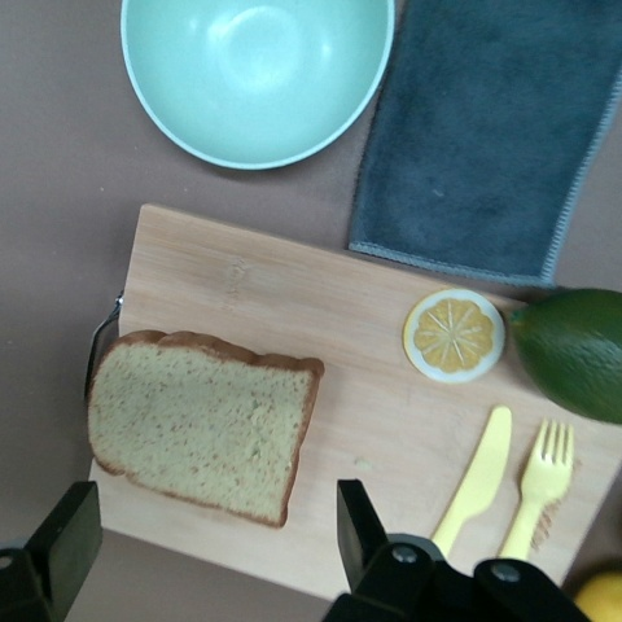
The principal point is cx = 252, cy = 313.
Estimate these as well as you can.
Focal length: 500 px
### The slice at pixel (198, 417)'s position minus the fingertip position, in camera axes x right, y down, z forward, units of metres: what is it?
[-0.023, 0.008, 0.160]

